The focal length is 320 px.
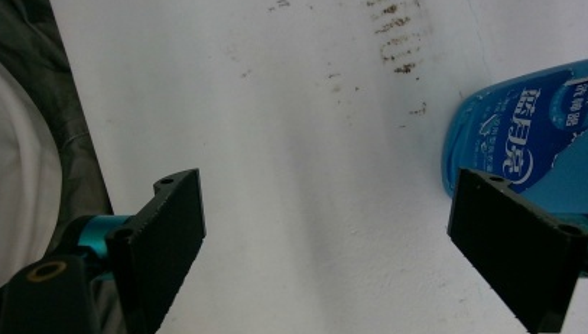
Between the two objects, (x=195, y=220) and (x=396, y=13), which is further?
(x=396, y=13)

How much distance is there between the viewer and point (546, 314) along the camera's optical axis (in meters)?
0.07

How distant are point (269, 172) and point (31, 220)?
0.18 meters

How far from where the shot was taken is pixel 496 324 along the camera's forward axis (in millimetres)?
243

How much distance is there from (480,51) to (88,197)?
33.2 centimetres

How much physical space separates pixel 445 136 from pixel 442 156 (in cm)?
1.6

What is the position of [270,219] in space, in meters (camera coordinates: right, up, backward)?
(-0.017, -0.039, -0.233)

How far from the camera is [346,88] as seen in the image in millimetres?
233

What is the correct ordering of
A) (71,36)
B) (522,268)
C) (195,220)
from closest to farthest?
(522,268), (195,220), (71,36)

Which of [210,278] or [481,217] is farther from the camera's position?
[210,278]

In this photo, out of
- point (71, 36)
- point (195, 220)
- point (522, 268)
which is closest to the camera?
point (522, 268)

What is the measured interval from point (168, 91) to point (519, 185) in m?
0.23

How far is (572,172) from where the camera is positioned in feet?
0.45

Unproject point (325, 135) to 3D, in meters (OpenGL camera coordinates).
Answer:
(0.024, 0.024, -0.233)

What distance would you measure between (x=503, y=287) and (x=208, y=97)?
206mm

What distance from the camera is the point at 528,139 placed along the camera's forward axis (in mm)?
159

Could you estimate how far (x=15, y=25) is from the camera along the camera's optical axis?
0.26 meters

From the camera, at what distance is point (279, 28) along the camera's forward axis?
230 millimetres

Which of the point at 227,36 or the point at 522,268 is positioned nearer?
the point at 522,268

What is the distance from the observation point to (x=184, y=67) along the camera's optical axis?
0.748 ft

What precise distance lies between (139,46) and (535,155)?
255mm

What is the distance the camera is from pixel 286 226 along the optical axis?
23.4 centimetres

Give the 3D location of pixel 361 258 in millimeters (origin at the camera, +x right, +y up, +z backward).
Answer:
(51, -69, -237)
